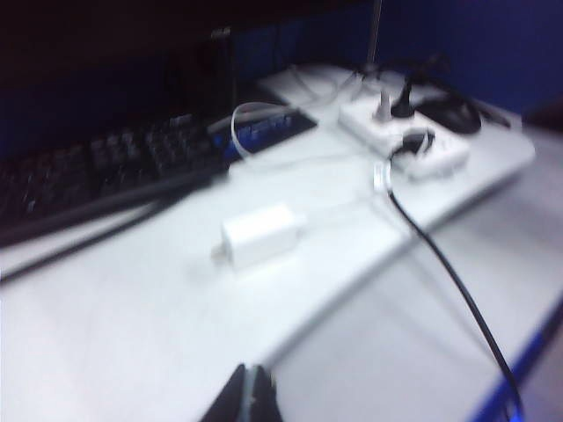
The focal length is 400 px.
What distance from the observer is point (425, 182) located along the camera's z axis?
50.8cm

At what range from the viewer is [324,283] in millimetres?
384

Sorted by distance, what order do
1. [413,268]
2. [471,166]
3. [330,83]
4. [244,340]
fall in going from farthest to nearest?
1. [330,83]
2. [471,166]
3. [413,268]
4. [244,340]

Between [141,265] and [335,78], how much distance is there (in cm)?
53.0

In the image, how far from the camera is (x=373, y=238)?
1.414 ft

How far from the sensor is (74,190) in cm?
44.4

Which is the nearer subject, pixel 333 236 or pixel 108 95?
pixel 333 236

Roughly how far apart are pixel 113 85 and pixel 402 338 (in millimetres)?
516

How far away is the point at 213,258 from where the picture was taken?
40.6cm

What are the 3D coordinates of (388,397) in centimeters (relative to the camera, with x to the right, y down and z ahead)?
(8.6, 16.2, 34.9)

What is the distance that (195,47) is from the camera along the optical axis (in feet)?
1.806

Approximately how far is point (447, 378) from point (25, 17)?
51.7cm

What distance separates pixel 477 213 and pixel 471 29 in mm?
451

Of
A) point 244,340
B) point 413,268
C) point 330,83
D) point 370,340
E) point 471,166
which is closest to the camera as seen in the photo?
point 244,340

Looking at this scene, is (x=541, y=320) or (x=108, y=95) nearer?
(x=541, y=320)

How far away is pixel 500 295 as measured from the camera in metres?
0.435

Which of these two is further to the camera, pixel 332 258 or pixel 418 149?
pixel 418 149

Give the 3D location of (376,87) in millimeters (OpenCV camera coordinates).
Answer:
(158, -227, 727)

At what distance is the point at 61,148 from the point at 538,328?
582 millimetres

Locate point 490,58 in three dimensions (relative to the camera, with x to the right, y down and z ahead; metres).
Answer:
(0.393, -0.301, 0.785)

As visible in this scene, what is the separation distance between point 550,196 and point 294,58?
52.9cm

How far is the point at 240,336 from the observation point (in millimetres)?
339

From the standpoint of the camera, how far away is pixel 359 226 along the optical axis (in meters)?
0.445
